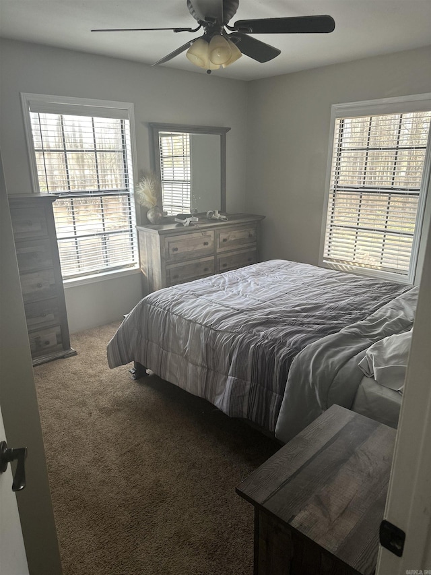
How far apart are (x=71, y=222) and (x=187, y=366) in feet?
7.05

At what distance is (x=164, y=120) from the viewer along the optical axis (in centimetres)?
417

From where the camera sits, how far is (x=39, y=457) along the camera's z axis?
126 centimetres

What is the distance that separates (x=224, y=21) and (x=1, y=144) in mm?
2100

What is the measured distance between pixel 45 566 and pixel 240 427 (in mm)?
1323

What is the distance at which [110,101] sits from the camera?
12.1 ft

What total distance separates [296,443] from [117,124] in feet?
11.8

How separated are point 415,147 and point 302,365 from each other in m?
2.82

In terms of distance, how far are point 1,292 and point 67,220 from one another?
2.83 meters

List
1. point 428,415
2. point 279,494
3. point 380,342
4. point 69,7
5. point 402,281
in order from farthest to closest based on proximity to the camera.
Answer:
point 402,281 > point 69,7 > point 380,342 > point 279,494 > point 428,415

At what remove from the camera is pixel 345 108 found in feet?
13.0

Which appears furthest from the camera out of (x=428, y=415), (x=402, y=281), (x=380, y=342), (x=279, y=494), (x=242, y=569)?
(x=402, y=281)

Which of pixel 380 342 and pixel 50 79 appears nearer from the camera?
pixel 380 342

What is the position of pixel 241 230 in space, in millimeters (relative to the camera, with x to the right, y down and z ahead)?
(316, -697, 4629)

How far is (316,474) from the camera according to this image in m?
1.15

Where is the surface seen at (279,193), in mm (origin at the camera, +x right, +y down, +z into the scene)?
(800, -1176, 4773)

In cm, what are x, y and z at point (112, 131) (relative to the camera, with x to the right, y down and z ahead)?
(-104, -157, 383)

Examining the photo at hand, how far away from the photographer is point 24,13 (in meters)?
2.53

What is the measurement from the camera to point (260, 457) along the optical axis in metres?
2.15

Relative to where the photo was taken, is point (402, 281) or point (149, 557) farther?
point (402, 281)

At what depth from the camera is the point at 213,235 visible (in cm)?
432

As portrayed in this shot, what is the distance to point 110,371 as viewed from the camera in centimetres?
314
